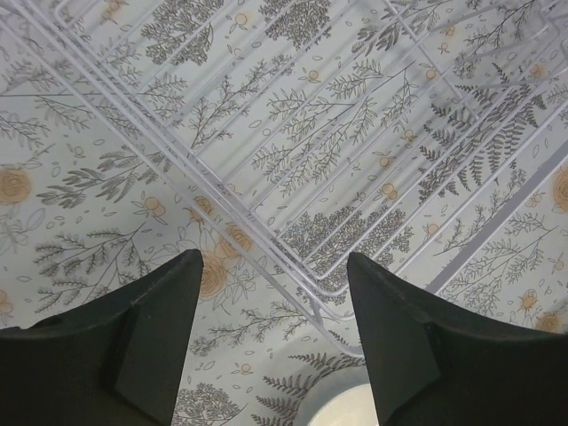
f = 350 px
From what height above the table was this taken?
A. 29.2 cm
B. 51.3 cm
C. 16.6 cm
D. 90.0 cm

A. 29.2 cm

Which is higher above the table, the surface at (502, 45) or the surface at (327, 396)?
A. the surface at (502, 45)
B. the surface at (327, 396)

B. the surface at (327, 396)

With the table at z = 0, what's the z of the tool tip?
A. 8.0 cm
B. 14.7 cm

B. 14.7 cm

